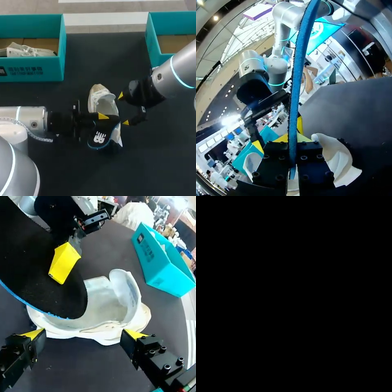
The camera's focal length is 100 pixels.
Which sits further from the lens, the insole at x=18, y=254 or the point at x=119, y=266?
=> The point at x=119, y=266
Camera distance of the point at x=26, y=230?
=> Roughly 2.8 in
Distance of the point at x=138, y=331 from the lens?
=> Roughly 8.8 in
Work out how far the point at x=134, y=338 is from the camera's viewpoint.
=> Roughly 3.3 in
